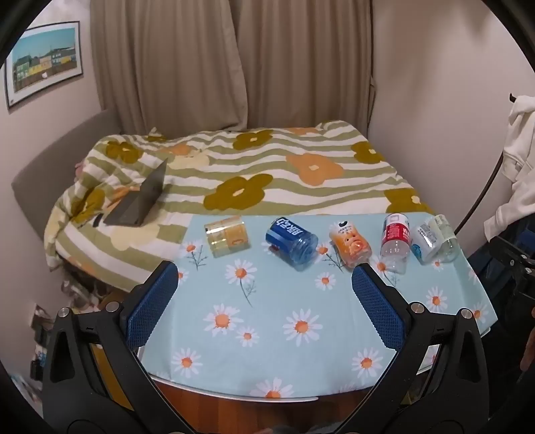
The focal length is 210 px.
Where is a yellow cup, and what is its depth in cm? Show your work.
Pixel: (227, 235)
Endpoints: (208, 242), (246, 230)
Size in the image = √((246 − 208)² + (242 − 230)²) = 40 px
Physical size ≈ 8.0 cm
Distance = focal length × physical size ÷ size in the image = 210 × 8.0 ÷ 40 = 42.0 cm
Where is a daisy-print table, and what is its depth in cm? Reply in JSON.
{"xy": [267, 334], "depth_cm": 28.7}
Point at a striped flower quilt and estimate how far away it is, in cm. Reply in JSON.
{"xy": [250, 167], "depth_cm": 101.7}
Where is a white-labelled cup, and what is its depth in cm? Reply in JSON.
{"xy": [426, 242], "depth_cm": 34.0}
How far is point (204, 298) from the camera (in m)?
0.340
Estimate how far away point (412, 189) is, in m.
0.696
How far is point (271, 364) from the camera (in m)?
0.245
